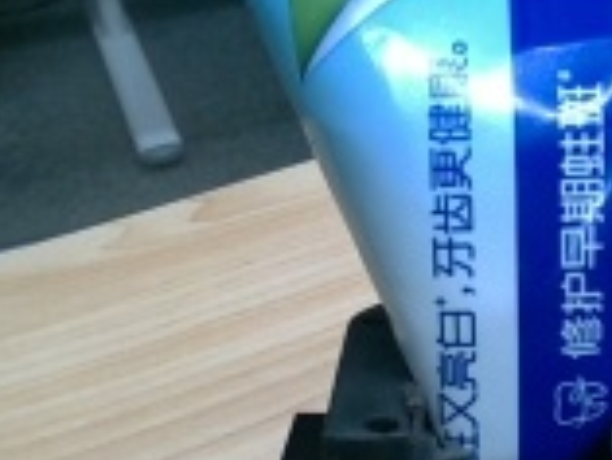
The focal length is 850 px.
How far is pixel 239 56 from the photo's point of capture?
5.320ft

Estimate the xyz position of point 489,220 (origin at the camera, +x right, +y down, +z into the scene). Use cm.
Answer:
(1.7, -0.1, 7.8)

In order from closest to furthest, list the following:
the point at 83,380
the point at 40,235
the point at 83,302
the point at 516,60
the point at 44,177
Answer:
the point at 516,60 < the point at 83,380 < the point at 83,302 < the point at 40,235 < the point at 44,177

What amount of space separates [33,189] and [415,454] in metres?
1.379

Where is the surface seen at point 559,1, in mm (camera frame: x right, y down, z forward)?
(22, -20, 74)

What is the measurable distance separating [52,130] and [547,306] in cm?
148.0

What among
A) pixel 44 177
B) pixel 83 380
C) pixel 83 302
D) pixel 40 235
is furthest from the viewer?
pixel 44 177

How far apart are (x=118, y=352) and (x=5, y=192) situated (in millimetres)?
1119

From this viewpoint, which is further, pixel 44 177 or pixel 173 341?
pixel 44 177

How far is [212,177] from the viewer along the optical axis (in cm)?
139.2

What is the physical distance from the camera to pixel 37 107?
1.530 metres

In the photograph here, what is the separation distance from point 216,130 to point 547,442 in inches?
55.71

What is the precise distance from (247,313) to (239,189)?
0.244ft

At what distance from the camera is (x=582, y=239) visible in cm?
7.7

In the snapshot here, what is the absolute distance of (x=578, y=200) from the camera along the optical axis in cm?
7.6

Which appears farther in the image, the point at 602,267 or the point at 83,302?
the point at 83,302

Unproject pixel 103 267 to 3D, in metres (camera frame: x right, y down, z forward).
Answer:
(-0.083, 0.017, 0.368)

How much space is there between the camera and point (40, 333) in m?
0.345

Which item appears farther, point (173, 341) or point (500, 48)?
point (173, 341)

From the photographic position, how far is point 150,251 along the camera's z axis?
1.224 ft

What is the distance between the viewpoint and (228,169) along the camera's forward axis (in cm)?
140.6

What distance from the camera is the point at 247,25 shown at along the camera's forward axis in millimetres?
1696
